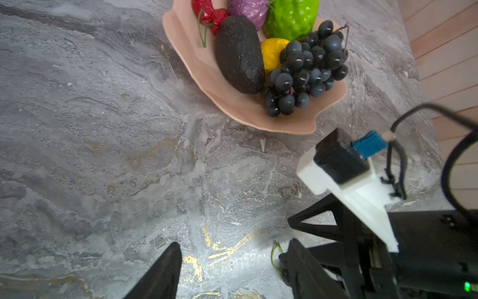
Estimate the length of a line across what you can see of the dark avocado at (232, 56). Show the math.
Actual span ≈ 5.8 cm
Opposite edges: (216, 59), (261, 51)
Apparent span = √((261 - 216)² + (59 - 51)²) = 46 px
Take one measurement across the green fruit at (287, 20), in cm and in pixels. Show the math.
Actual span ≈ 6.3 cm
Opposite edges: (266, 20), (315, 20)
Apparent span = 315 - 266 = 49 px
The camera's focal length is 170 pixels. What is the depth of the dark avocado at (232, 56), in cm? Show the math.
Distance = focal length · actual span / apparent span = 170 · 5.8 / 46 = 21.4 cm
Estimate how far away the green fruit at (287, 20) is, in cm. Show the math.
Distance = focal length · actual span / apparent span = 170 · 6.3 / 49 = 21.9 cm
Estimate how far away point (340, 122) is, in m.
0.32
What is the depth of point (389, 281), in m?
0.12
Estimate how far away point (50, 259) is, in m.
0.15
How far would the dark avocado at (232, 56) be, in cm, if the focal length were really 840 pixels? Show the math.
Distance = focal length · actual span / apparent span = 840 · 5.8 / 46 = 105.9 cm
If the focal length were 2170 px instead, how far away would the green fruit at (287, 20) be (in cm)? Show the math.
Distance = focal length · actual span / apparent span = 2170 · 6.3 / 49 = 279.0 cm
